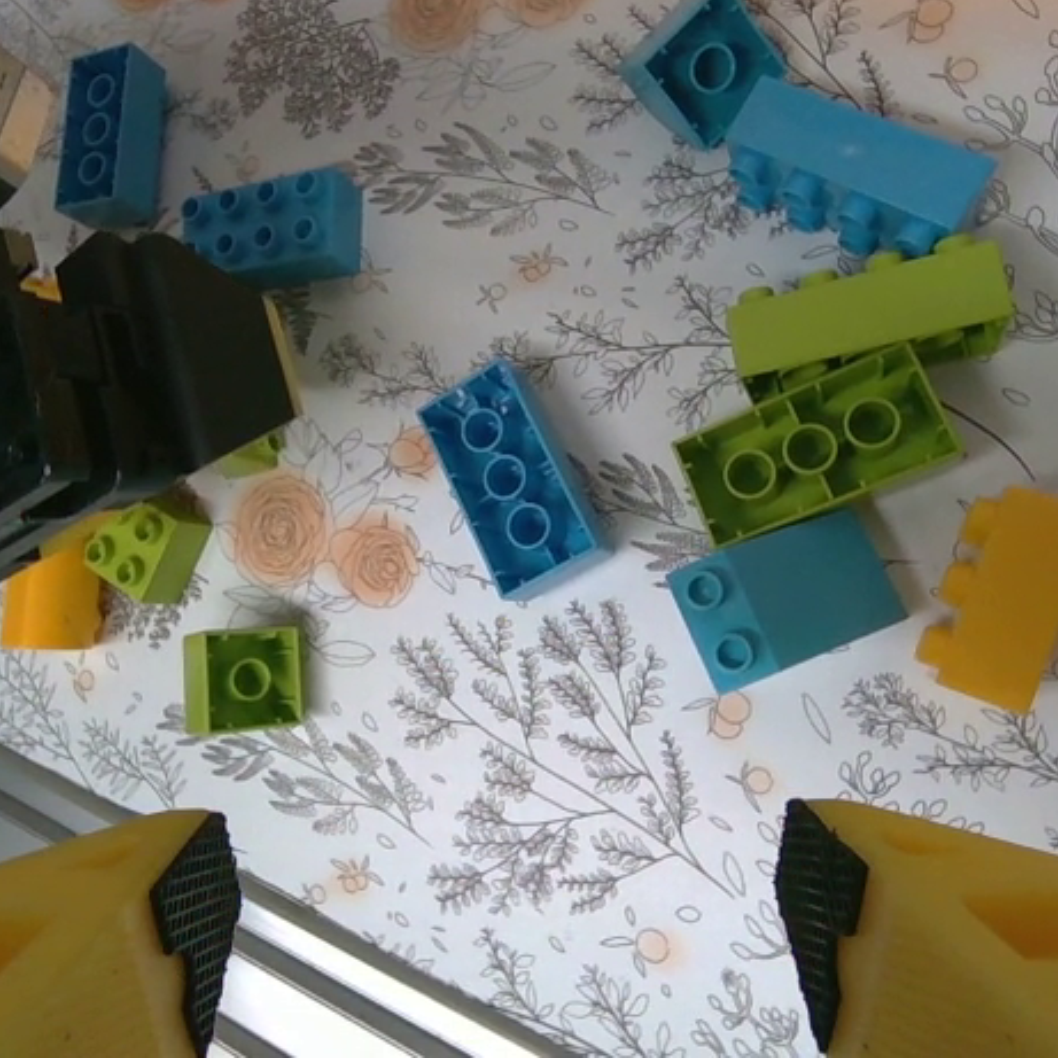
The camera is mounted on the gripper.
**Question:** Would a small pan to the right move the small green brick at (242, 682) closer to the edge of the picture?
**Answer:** yes

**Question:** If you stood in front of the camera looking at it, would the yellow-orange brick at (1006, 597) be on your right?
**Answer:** no

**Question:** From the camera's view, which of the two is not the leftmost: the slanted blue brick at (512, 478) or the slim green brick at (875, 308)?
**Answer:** the slim green brick

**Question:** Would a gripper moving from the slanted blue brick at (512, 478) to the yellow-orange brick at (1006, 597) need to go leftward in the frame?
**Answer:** no

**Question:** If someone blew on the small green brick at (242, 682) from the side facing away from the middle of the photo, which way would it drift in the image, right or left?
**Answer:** right

